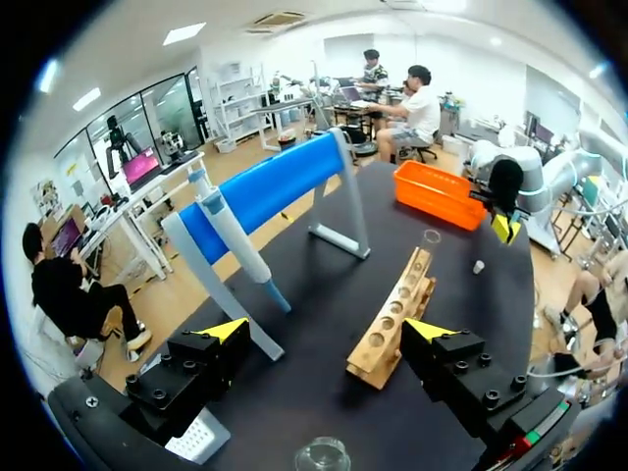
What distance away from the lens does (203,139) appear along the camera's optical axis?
170.39 inches

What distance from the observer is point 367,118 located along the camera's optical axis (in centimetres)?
265.4

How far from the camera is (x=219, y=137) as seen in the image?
3.742m

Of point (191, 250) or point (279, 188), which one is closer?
point (191, 250)

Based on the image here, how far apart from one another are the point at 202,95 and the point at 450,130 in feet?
16.539

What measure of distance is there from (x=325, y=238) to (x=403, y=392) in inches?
14.98

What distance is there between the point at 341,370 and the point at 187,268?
5.505 feet

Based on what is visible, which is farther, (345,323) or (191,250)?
(345,323)

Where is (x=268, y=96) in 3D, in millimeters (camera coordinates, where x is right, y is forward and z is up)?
(-1264, 3698, 3367)

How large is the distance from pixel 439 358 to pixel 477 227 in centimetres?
62.1

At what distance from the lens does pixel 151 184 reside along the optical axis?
3.592 feet

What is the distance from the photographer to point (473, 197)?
0.959 ft

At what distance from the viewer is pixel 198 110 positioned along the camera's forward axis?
12.313ft

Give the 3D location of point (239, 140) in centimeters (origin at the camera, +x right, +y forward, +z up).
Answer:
(-180.3, 378.5, 224.4)

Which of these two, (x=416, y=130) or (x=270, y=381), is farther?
(x=416, y=130)

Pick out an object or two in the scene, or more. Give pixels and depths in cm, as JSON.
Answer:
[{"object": "pipette", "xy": [230, 236], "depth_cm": 19.3}]

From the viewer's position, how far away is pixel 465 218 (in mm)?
483

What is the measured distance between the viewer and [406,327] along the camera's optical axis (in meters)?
0.098
